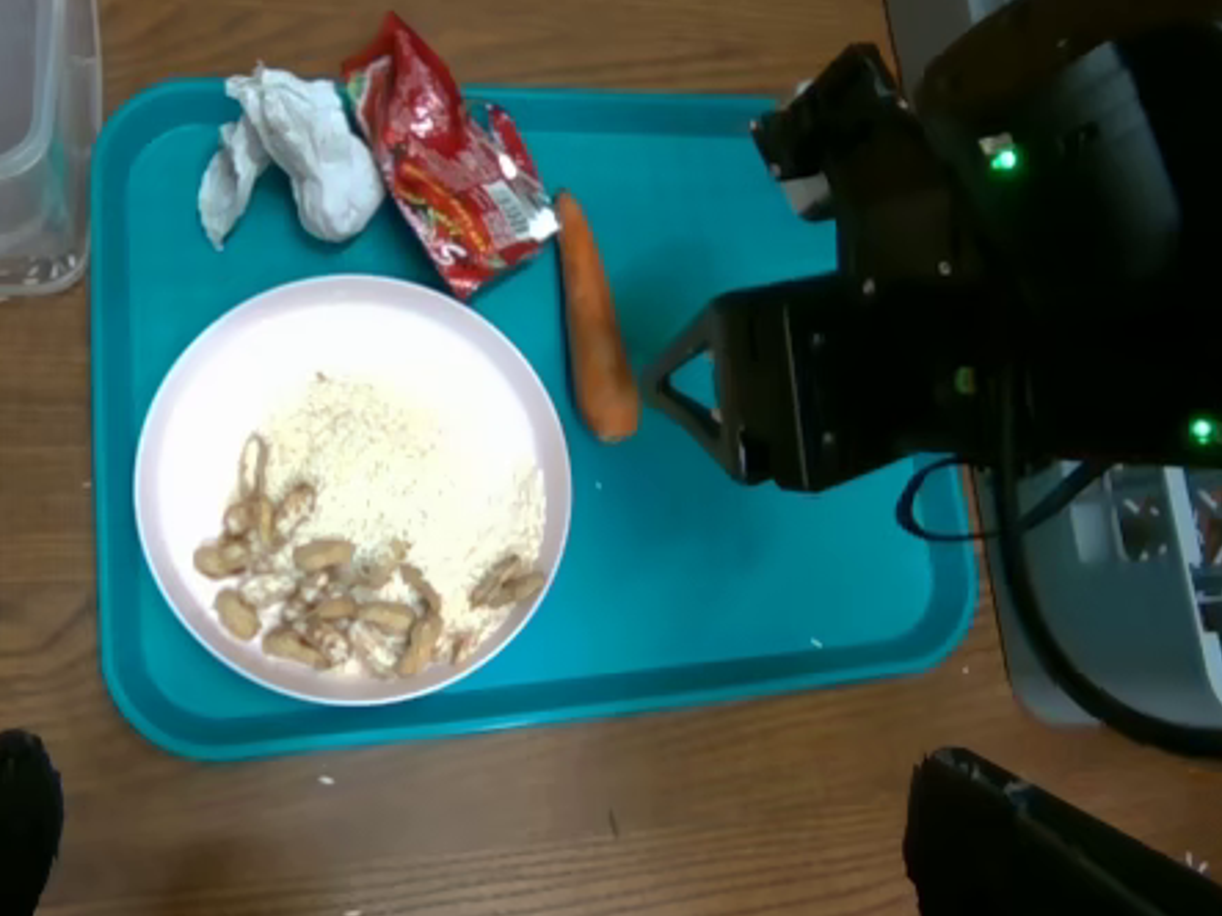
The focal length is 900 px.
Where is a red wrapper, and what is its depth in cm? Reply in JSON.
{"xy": [456, 161], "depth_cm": 42.8}
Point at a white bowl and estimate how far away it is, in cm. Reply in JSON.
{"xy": [332, 324], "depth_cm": 40.4}
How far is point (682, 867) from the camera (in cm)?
40.1
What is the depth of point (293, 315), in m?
0.396
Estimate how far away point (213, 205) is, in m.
0.399
